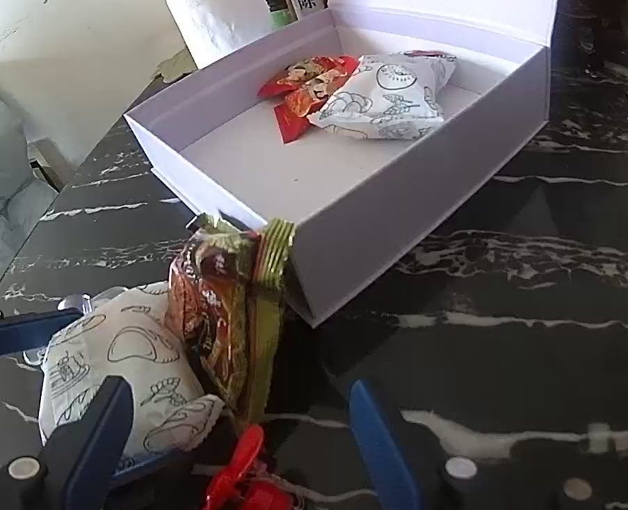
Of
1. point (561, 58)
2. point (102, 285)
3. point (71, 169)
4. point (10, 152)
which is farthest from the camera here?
point (71, 169)

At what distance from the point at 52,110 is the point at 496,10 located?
84.5 cm

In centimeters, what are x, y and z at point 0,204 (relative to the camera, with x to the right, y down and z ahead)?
(-64.9, -11.5, 71.6)

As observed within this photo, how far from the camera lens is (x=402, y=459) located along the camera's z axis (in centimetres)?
8.3

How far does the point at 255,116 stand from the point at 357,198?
21.4 centimetres

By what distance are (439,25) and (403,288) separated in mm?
216

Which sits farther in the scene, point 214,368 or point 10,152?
point 10,152

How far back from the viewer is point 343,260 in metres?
0.190

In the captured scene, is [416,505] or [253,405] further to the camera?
[253,405]

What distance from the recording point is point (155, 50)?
62.8 cm

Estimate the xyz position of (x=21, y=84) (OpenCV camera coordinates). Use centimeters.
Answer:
(-59.2, -37.1, 68.9)

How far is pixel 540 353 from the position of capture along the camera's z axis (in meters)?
0.164

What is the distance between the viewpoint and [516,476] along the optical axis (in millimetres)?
133

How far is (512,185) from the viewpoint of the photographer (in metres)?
0.234

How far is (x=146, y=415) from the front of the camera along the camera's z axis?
0.469ft

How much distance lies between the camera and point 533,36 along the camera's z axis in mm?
232

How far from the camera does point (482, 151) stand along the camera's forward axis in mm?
222

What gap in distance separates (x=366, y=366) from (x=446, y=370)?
35 mm

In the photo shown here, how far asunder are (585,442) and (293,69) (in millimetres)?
337

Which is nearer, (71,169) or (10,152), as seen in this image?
(10,152)

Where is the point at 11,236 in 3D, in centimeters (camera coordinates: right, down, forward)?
(-60.0, -4.2, 70.1)

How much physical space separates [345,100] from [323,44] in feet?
0.513

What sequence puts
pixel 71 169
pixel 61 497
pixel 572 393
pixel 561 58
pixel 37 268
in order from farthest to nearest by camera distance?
pixel 71 169 → pixel 561 58 → pixel 37 268 → pixel 572 393 → pixel 61 497
